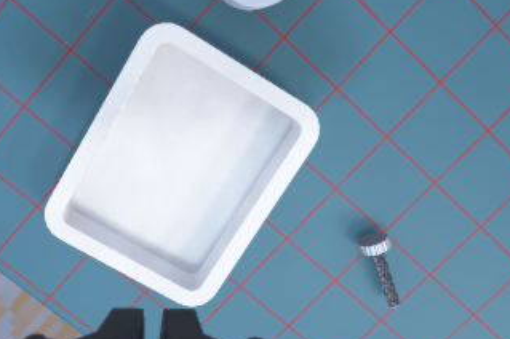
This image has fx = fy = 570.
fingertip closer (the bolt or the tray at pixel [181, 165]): The tray.
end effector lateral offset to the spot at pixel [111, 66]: Left 2.7 cm.
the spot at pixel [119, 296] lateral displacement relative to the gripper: Left 2.7 cm.
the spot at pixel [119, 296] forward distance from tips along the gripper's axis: 12.5 cm.
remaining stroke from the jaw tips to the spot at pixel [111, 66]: 11.9 cm.
